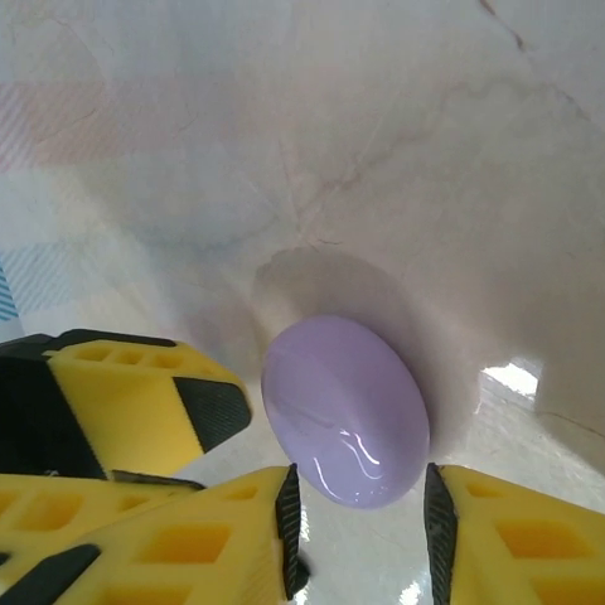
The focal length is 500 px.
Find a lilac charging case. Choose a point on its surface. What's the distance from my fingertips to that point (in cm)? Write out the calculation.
Where the fingertips would meet: pixel (361, 490), depth ~ 9.3 cm
Lilac charging case: pixel (343, 402), depth ~ 10.8 cm
Forward = object depth - fingertip depth = 10.8 - 9.3 = 1.5 cm
Right of the fingertips ~ -0.4 cm
Down from the fingertips ~ -1.4 cm
Distance = sqrt(forward**2 + right**2 + down**2) = sqrt(1.5**2 + (-0.4)**2 + (-1.4)**2) = 2.1 cm
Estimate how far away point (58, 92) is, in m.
0.223
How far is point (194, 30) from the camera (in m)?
0.134
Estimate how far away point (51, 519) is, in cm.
9.9
